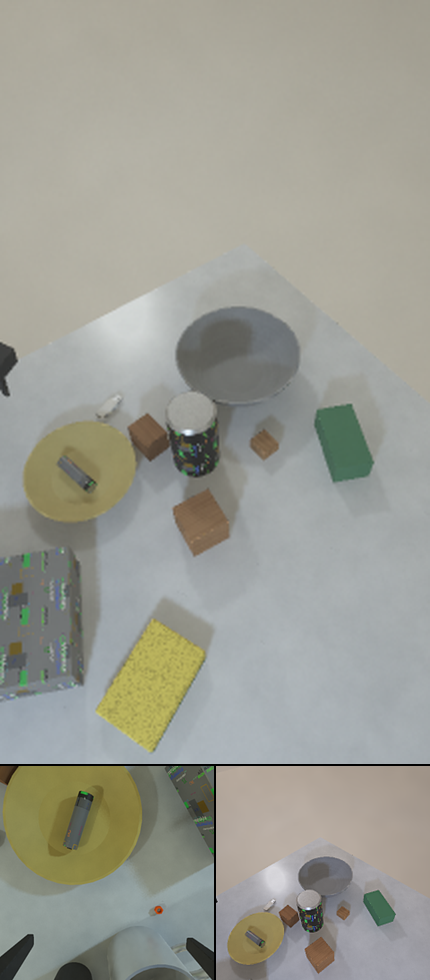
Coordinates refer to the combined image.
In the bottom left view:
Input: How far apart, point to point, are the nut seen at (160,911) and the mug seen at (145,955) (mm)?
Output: Approx. 79 millimeters
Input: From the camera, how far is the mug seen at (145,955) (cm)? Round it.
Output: Approx. 19 centimeters
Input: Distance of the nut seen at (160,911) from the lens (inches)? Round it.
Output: Approx. 10 inches
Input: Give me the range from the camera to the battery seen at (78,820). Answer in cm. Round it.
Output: Approx. 21 centimeters
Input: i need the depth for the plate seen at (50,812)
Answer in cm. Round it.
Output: Approx. 23 centimeters
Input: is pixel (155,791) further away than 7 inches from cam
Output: Yes
